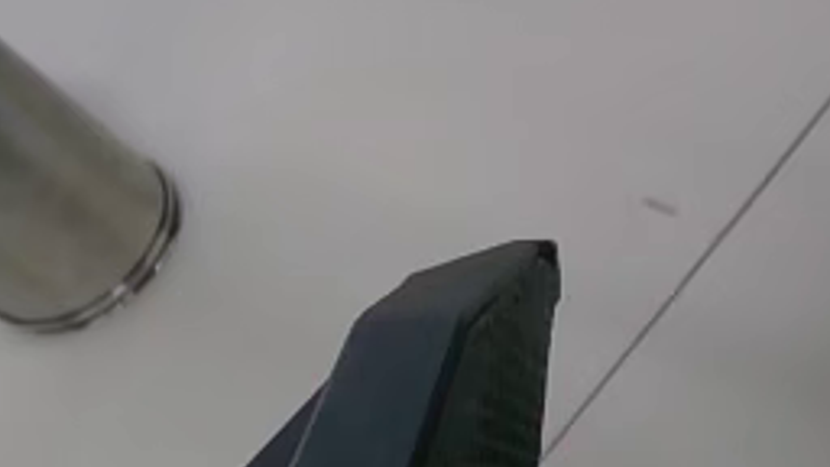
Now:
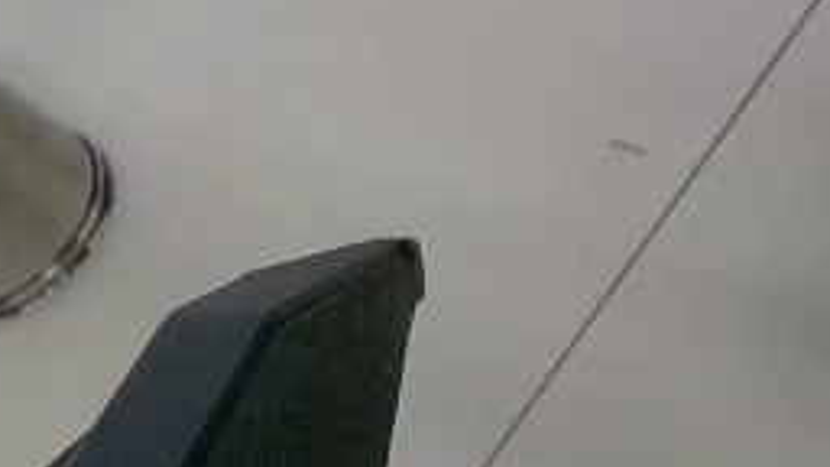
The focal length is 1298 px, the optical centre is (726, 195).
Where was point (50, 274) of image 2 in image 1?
[118, 292]
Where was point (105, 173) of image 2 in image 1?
[174, 201]
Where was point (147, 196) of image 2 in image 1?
[211, 223]
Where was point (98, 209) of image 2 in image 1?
[166, 233]
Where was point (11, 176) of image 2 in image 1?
[91, 199]
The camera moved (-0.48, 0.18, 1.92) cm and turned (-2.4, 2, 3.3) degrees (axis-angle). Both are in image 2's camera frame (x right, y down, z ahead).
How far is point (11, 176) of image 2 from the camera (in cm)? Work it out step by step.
Same point in image 1: (91, 199)
Lens distortion: too large to triangulate
Depth: about 31.1 cm
